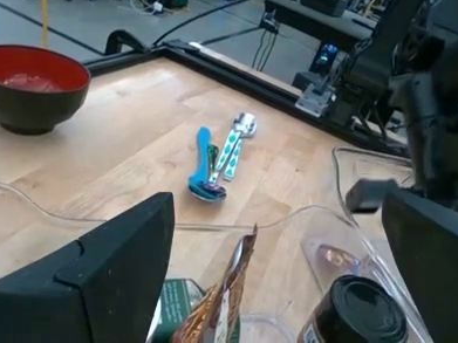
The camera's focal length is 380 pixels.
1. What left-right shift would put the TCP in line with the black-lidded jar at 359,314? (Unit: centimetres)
5.1 cm to the right, roughly.
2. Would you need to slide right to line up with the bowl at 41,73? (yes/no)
no
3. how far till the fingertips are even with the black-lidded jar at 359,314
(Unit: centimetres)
Something like 5.6 cm.
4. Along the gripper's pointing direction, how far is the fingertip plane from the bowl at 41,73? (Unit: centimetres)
Roughly 33.1 cm ahead of the tips.
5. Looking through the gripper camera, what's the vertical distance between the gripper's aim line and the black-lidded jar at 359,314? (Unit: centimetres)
Move 9.8 cm down.
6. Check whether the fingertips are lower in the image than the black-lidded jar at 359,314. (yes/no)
No.
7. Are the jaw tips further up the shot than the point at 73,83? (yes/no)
No.
